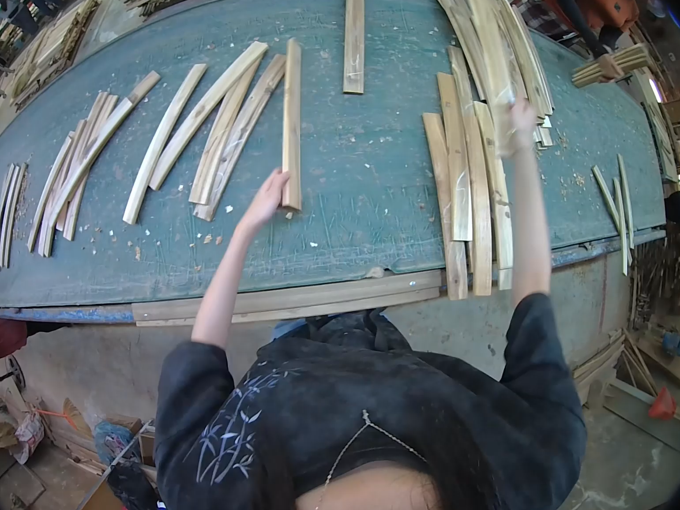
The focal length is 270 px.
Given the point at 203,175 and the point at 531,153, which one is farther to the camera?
the point at 203,175

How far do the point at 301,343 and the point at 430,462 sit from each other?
9.15 inches

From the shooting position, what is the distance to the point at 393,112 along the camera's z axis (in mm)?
541

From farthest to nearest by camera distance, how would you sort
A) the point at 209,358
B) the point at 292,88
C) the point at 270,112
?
1. the point at 270,112
2. the point at 292,88
3. the point at 209,358

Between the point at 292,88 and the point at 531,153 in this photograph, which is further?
the point at 292,88

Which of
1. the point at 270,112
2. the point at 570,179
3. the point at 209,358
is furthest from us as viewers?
the point at 570,179

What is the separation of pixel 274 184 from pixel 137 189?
1.165 feet

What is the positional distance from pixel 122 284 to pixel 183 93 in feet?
1.529

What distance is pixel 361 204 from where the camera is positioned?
543 mm

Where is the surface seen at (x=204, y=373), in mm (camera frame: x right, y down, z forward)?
(-147, 130, 249)

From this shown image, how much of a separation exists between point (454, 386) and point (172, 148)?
648 mm

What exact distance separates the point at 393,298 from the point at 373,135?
349 mm

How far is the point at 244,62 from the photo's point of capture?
480mm

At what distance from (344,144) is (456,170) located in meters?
0.241

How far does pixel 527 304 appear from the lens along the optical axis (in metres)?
0.264

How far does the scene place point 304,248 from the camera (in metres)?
0.521

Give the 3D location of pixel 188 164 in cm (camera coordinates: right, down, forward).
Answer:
(-32.9, -20.0, 50.2)

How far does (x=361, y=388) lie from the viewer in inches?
8.24

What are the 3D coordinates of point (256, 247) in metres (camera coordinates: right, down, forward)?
(-0.164, -0.015, 0.518)

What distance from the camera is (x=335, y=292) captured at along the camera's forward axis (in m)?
0.538

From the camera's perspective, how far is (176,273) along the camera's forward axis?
0.487 meters

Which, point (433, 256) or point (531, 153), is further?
point (433, 256)

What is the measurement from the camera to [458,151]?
51.7 cm
